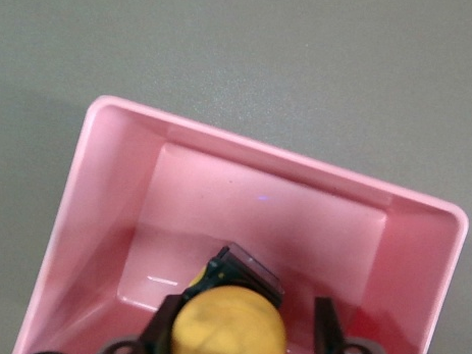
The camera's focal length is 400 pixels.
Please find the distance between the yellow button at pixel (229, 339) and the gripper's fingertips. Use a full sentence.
The distance separating the yellow button at pixel (229, 339) from the fingertips is 30 millimeters.
